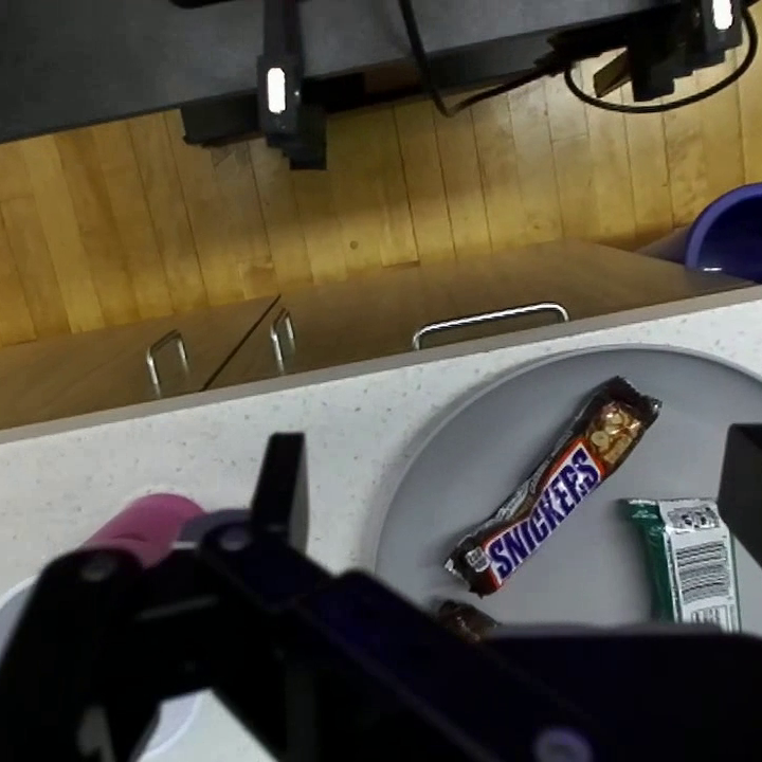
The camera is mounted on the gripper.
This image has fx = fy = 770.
Find the true width of the chocolate bar at [600, 437]. Report lengths in millimetres. Approx. 27 millimetres
Need to know how long the chocolate bar at [600, 437] is before moving on. Report lengths in millimetres. Approx. 131 millimetres
For this image, determine the depth of the grey plate at [581, 583]. Report lengths in millimetres. Approx. 427 millimetres
